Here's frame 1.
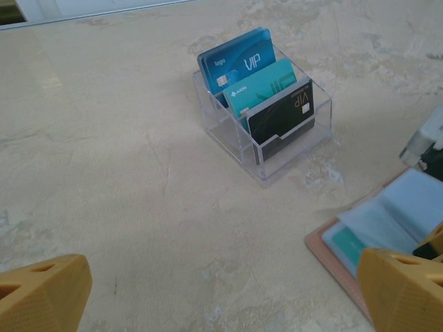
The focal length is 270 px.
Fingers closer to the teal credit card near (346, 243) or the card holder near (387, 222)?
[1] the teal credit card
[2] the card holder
[1]
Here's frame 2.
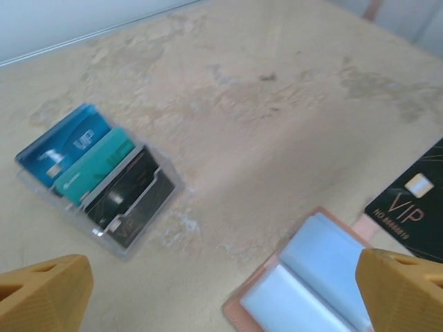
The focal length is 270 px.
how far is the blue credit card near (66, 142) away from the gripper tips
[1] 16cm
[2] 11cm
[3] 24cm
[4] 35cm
[3]
